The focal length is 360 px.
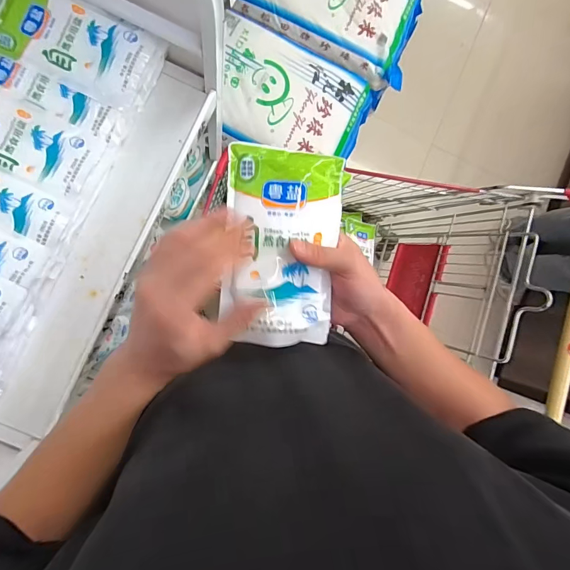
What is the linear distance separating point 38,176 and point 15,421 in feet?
1.133

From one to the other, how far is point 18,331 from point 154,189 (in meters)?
0.262

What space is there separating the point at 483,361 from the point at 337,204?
613 millimetres

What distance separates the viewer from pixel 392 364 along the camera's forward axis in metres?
0.396

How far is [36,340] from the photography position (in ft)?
1.598

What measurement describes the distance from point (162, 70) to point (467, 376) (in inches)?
22.41

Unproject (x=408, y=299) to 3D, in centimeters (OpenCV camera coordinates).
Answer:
(31.6, 3.2, 97.9)

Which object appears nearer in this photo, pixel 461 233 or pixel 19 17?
pixel 19 17

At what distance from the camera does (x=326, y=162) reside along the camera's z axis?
0.345 metres

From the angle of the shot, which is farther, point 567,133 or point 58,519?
point 567,133

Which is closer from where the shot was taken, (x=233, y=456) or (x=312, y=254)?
(x=312, y=254)

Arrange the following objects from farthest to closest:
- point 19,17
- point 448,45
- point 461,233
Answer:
point 448,45 → point 461,233 → point 19,17

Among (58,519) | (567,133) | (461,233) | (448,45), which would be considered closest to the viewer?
(58,519)

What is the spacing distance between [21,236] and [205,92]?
0.332 meters

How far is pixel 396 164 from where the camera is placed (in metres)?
1.842

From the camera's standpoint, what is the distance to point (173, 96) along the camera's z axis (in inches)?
20.20

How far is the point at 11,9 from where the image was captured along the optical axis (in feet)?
1.325

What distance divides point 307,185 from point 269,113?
2.305 feet

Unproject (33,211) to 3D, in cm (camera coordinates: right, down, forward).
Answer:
(-31.4, -9.2, 41.5)

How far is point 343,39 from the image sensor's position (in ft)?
3.223

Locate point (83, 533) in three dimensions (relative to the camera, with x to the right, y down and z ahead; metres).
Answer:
(-0.174, 0.211, 0.313)

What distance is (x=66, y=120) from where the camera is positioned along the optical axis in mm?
428

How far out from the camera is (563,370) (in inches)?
30.59
